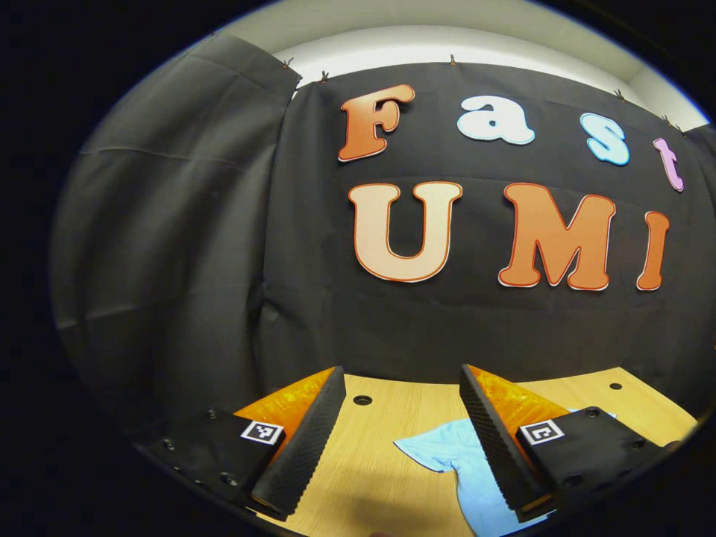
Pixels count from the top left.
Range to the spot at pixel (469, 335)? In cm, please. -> 58.9 centimetres.
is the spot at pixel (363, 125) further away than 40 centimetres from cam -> Yep
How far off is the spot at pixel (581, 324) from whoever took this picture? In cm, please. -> Looks like 42.0 centimetres.
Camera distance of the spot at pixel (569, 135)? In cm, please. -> Approximately 38.4 centimetres.
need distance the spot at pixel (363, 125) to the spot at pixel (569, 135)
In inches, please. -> Around 26.6 inches.
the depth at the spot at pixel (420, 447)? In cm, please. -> Maybe 36.3 centimetres.
